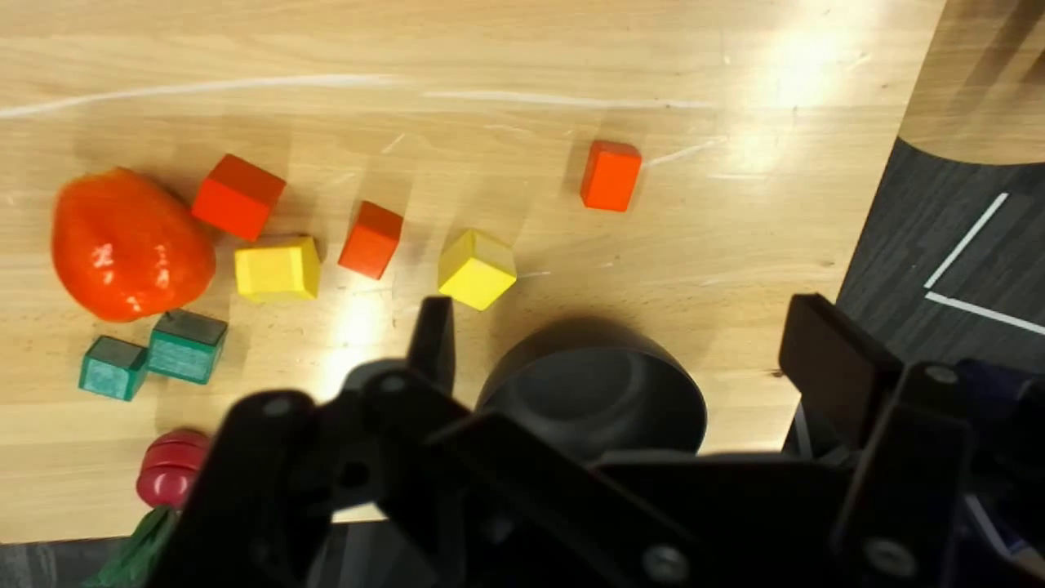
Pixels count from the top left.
**Question:** Between the orange block and the table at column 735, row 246, which is at greater depth?
[1] the table
[2] the orange block
**Answer:** 1

**Question:** How wide does the orange block measure?
[1] 3.3 centimeters
[2] 12.7 centimeters
[3] 1.7 centimeters
[4] 6.5 centimeters
**Answer:** 1

**Question:** What is the true 3D distance from the orange block at column 611, row 177 to the table?
[1] 31.3 centimeters
[2] 19.2 centimeters
[3] 11.8 centimeters
[4] 7.3 centimeters
**Answer:** 3

